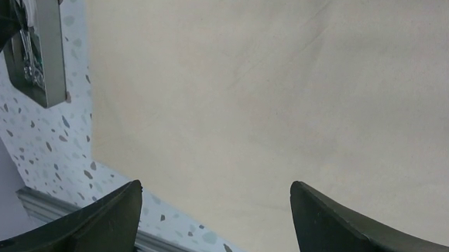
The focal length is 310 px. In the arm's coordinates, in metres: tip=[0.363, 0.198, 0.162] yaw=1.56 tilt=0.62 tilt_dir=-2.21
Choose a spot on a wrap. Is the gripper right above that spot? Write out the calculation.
Wrap: pixel (214, 185)
Where the gripper would land: (303, 95)
Offset right in the picture: about -0.092 m
Offset up in the picture: about -0.133 m
Picture right, in the arm's axes = (cos(yaw), sin(yaw)) = (cos(1.56), sin(1.56)) = (0.011, 1.000)
Picture up, in the arm's axes = (-sin(yaw), cos(yaw)) = (-1.000, 0.011)
Move = offset right * picture right + offset up * picture up = -0.092 * (0.011, 1.000) + (-0.133) * (-1.000, 0.011) = (0.132, -0.093) m
Target = tip + move = (0.363, 0.198) + (0.132, -0.093) = (0.495, 0.105) m
Distance to move = sqrt(0.132^2 + (-0.093)^2) = 0.161 m
Lined up (within 0.02 m)? 0.161 >= 0.02, so no
